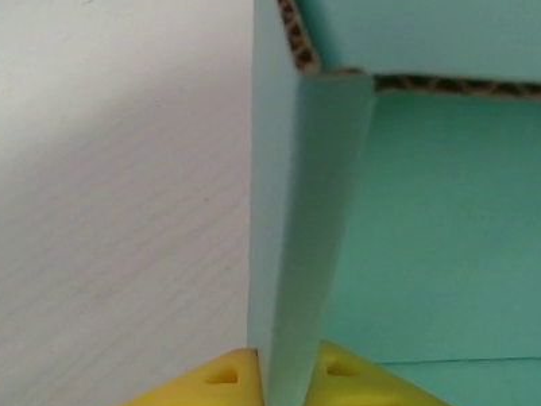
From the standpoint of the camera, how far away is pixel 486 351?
4.64 inches

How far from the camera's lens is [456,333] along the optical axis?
0.111 m

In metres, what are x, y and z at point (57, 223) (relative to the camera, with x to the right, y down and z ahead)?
(-0.059, 0.006, 0.147)

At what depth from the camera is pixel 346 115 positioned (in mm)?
45

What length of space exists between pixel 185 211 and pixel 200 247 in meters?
0.012

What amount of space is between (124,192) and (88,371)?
0.050 meters

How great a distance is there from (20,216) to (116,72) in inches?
2.30

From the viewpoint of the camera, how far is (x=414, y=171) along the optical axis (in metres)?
0.077

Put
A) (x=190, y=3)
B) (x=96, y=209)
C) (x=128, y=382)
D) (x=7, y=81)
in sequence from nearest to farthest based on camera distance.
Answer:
(x=128, y=382) < (x=96, y=209) < (x=7, y=81) < (x=190, y=3)

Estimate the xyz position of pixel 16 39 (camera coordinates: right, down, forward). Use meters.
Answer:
(-0.088, -0.056, 0.181)

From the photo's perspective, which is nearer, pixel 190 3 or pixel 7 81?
pixel 7 81

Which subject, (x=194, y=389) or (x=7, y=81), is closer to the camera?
(x=194, y=389)

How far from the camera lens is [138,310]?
0.136m

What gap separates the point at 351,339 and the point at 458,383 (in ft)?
0.097

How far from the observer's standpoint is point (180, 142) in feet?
0.538

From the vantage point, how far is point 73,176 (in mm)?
155

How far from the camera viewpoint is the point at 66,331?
13.3 centimetres

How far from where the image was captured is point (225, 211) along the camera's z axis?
0.501ft

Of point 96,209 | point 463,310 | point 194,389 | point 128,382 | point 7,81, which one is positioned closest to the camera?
point 194,389

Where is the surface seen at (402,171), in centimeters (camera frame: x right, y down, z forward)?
(1.9, -0.5, 7.7)

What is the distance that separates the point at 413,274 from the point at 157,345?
69 mm

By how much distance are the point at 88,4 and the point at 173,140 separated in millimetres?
71

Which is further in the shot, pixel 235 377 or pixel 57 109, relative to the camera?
pixel 57 109
